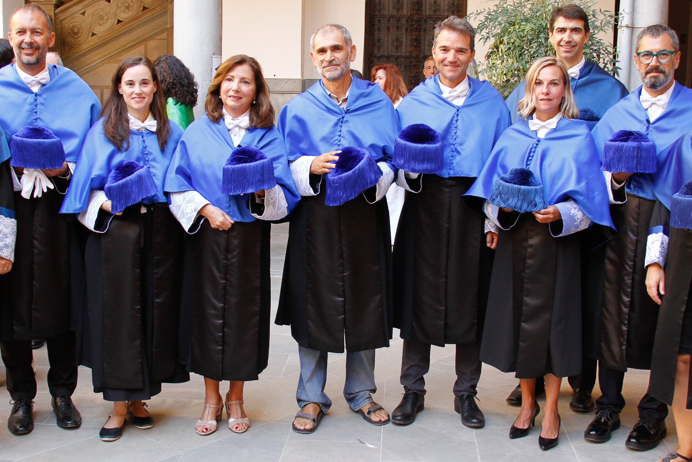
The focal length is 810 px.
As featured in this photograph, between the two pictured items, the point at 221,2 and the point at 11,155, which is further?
the point at 221,2

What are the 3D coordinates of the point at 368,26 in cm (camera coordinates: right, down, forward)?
(28, -256, 1016)

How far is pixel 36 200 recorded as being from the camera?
12.6 ft

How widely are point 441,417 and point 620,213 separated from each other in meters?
1.41

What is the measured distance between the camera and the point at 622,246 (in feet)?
12.7

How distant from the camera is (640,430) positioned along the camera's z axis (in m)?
3.98

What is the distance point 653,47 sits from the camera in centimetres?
384

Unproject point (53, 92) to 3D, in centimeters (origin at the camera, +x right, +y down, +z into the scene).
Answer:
(-143, -68, 393)

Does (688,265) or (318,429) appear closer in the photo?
(688,265)

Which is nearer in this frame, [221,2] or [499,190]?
[499,190]

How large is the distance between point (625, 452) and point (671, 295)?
0.85 m

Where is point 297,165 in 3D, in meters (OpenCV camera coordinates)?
(-0.23, -0.31, 3.87)

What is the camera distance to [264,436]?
4.02m

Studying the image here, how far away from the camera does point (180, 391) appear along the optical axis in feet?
15.5

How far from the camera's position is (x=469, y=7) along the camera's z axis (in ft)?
33.0

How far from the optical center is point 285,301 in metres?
4.15

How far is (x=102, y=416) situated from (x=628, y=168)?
115 inches

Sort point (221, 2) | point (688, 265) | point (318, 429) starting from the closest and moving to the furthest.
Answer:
point (688, 265) → point (318, 429) → point (221, 2)

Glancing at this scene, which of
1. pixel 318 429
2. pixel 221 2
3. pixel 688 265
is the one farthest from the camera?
pixel 221 2

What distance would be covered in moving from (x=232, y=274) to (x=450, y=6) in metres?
7.28

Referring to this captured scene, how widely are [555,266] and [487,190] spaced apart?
48 cm

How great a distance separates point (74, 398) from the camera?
4562 millimetres

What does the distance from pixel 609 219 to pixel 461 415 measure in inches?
50.7
